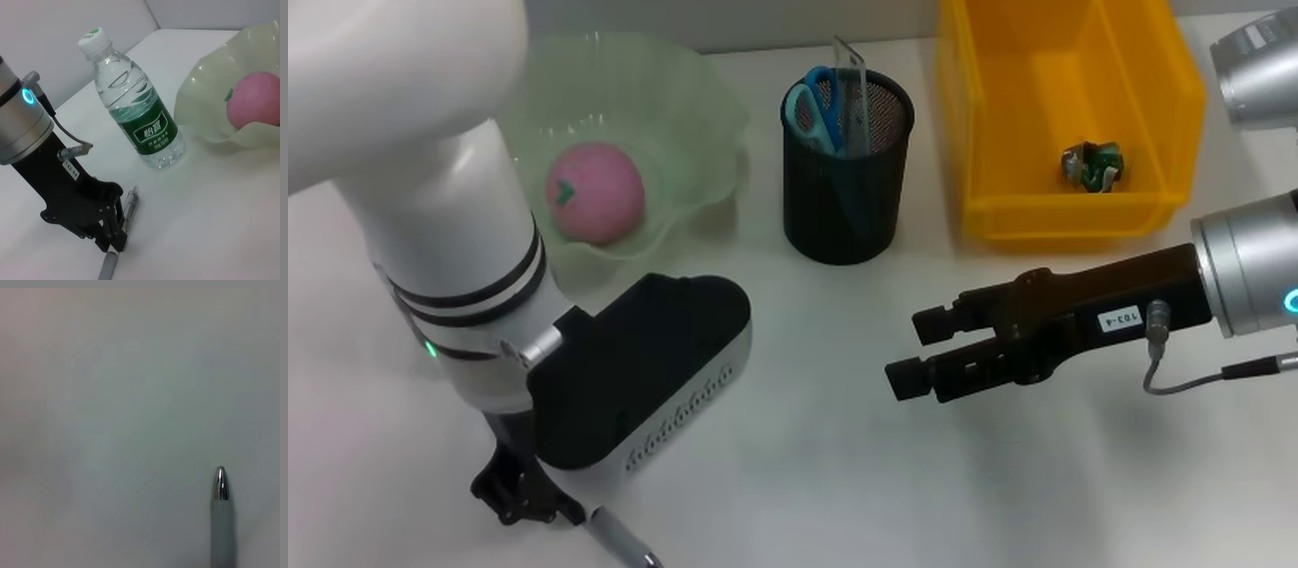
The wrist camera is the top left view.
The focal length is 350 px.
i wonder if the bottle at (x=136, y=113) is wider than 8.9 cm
No

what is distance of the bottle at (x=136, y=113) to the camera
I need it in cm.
38.8 cm

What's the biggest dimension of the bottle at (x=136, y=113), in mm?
179 mm

